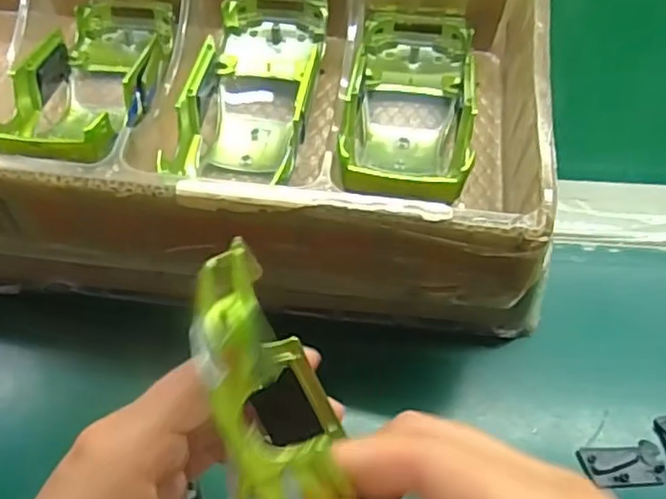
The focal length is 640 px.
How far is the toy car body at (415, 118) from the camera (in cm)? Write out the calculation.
Endpoints: (406, 12), (406, 198)
True size: about 8.7 cm
Size in the image = 198 - 12 = 186 px
Distance from the camera = focal length * true size / size in the image = 640 * 8.7 / 186 = 29.9 cm
